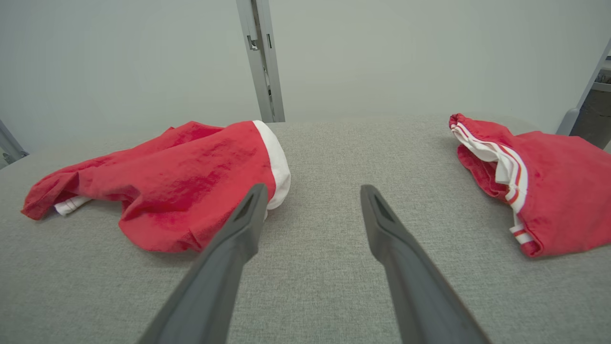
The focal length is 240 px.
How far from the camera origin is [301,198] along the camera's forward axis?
0.840 ft

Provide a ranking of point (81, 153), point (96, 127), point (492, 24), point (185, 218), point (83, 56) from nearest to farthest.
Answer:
point (185, 218), point (81, 153), point (492, 24), point (83, 56), point (96, 127)

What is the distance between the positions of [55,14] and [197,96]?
1.431 ft

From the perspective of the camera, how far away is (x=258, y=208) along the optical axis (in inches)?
3.65

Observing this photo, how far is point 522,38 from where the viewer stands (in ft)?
2.00

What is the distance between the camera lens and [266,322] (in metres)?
0.17

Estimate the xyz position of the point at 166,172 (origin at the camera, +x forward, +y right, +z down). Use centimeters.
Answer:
(21.0, -12.5, 0.1)

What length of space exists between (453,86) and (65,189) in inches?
34.72

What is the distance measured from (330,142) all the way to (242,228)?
0.29 metres

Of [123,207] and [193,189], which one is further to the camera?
[123,207]

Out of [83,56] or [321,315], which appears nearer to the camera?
[321,315]

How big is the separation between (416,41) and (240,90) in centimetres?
51.7

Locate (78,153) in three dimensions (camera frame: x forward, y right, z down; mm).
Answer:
(419, -421, -33)

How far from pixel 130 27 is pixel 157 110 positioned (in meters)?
0.24

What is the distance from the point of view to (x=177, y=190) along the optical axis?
209mm

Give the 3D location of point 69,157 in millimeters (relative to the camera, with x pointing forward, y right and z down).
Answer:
(409, -429, -26)

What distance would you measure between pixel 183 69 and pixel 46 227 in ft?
1.86

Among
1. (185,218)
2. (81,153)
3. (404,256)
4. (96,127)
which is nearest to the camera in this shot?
(404,256)

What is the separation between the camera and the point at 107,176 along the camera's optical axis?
0.23 metres

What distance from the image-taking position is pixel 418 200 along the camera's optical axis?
0.24m

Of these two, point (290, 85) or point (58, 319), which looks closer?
point (58, 319)

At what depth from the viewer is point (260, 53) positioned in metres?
0.66

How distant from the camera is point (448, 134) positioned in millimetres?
360
